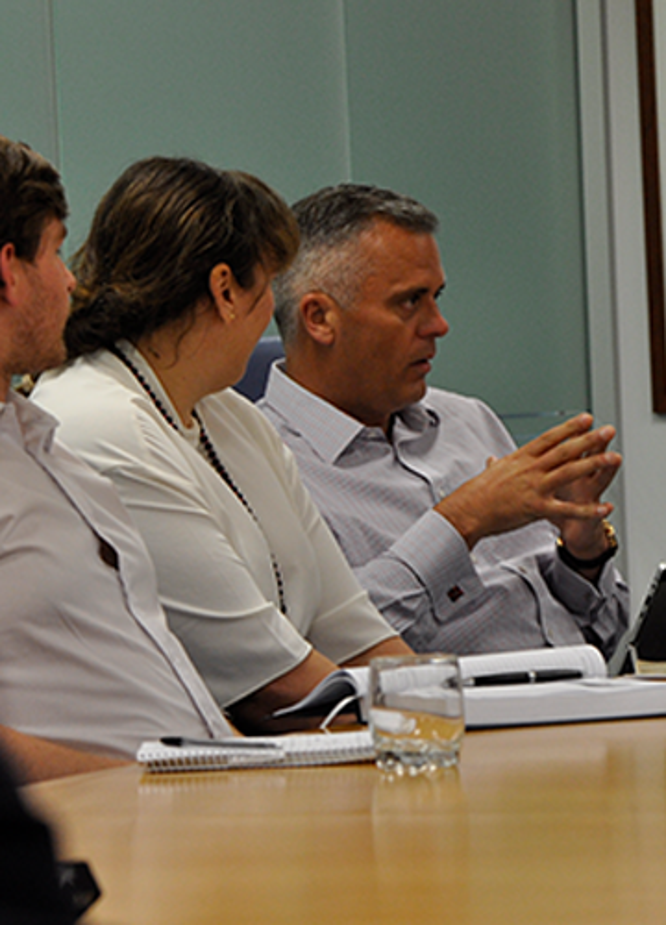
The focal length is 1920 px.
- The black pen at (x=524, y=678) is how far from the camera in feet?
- about 5.4 feet
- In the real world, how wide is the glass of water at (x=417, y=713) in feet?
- about 0.3 feet
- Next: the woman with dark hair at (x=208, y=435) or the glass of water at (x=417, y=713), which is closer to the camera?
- the glass of water
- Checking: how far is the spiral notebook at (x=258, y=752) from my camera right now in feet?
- about 4.6 feet
